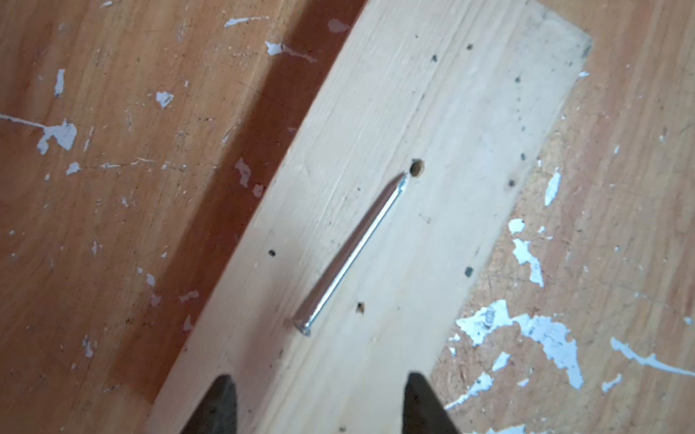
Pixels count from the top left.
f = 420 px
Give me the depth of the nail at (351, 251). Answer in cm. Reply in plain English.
The camera sees the nail at (351, 251) at a depth of 14.3 cm.
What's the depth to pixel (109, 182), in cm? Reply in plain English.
The camera sees pixel (109, 182) at a depth of 16.9 cm.
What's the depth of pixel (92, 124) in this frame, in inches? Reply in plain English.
Pixel (92, 124) has a depth from the camera of 6.5 in.
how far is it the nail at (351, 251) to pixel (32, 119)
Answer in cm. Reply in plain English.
The segment joining the nail at (351, 251) and pixel (32, 119) has a length of 14.3 cm.
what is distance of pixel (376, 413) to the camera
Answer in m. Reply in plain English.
Looking through the camera, pixel (376, 413) is about 0.152 m away.
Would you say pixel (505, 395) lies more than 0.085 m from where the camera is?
Yes.
